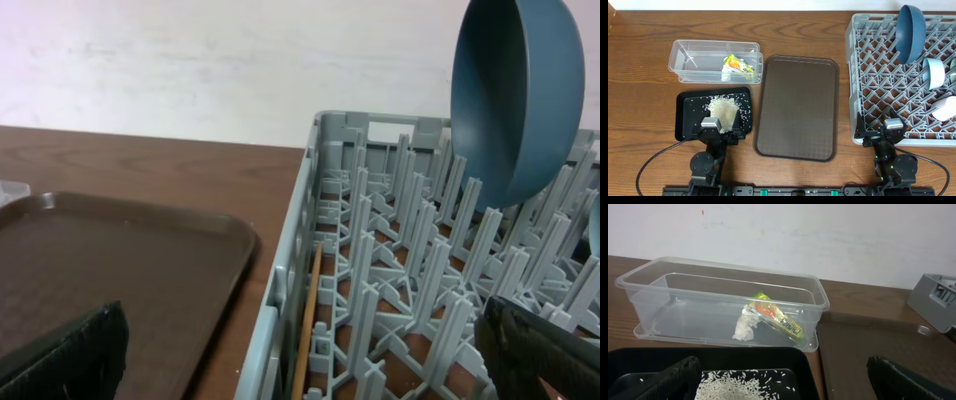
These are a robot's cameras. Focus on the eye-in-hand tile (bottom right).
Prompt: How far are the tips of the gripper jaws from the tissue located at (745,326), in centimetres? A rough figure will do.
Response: Looks like 21 centimetres.

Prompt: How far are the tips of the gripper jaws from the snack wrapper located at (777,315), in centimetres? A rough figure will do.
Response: Looks like 18 centimetres.

